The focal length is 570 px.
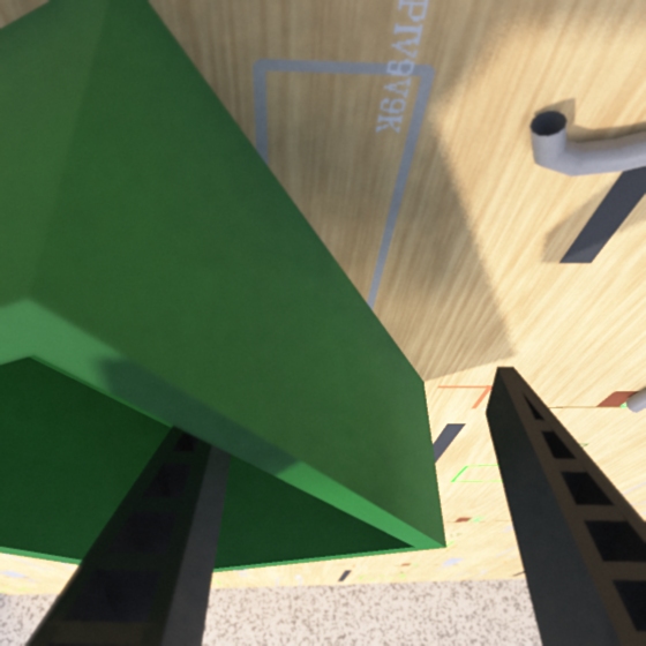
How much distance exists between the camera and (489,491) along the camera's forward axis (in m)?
0.344

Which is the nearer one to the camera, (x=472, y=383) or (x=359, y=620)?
(x=472, y=383)

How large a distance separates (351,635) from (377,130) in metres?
0.730

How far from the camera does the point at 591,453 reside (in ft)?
0.935

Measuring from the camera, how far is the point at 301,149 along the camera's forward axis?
0.358 feet

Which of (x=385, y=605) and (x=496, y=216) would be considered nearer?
(x=496, y=216)

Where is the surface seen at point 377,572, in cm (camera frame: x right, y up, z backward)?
(6.2, -28.3, -64.7)

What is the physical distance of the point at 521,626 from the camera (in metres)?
0.720

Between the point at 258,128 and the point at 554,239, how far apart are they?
0.075 meters

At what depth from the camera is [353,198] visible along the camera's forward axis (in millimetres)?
121

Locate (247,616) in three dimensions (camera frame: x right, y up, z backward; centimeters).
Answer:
(-9.3, -36.3, -70.6)

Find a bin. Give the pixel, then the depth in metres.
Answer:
(181, 314), 0.072 metres

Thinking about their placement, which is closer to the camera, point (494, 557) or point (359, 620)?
point (494, 557)

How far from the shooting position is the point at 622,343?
183 millimetres

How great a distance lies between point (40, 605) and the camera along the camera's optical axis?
2.291 feet

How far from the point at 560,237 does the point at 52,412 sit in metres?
0.151

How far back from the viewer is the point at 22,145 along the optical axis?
6.5 cm

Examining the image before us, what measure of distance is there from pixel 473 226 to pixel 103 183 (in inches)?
3.51
